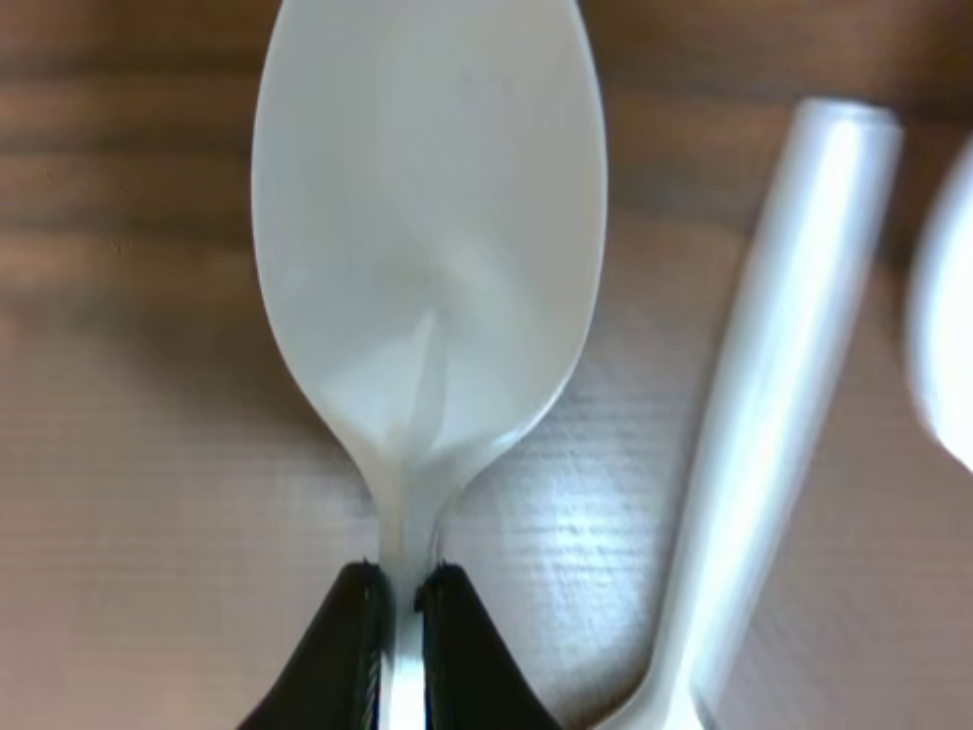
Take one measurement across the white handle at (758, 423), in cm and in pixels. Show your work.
Physical size ≈ 1.8 cm
Edges: (708, 408), (813, 440)
Size in the image = √((813 - 708)² + (440 - 408)²) = 110 px
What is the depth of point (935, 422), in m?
0.098
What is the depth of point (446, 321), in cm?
9.0
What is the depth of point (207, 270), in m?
0.096
